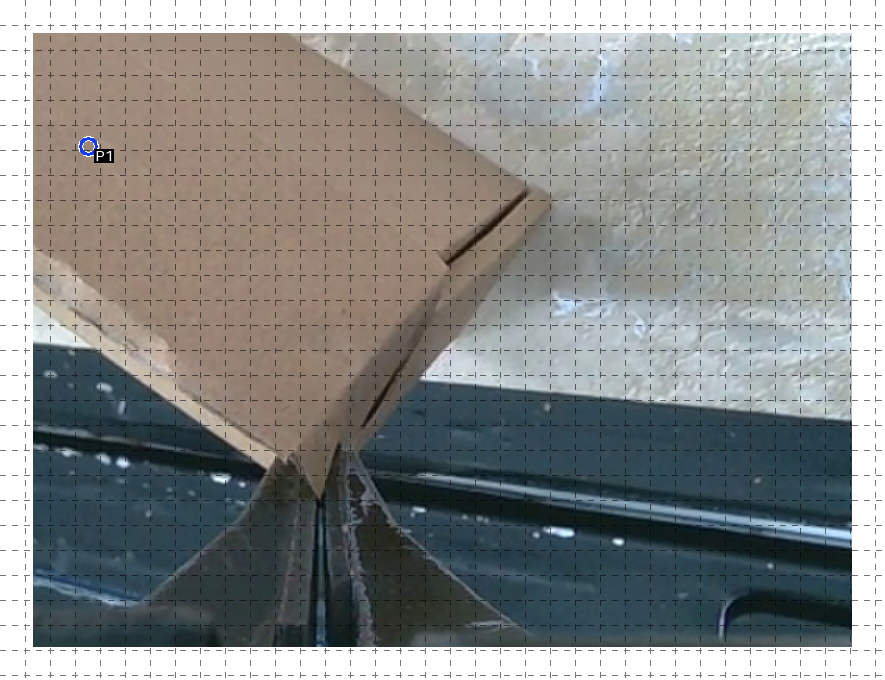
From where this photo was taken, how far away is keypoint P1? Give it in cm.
15.3 centimetres
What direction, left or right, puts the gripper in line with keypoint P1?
left
